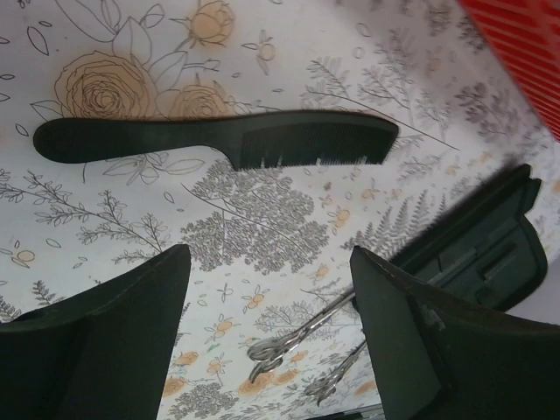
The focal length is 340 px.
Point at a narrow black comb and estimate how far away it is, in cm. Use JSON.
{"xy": [294, 137], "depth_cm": 19.9}
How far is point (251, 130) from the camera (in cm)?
18.4
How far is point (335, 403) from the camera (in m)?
0.528
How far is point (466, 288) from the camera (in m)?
0.415
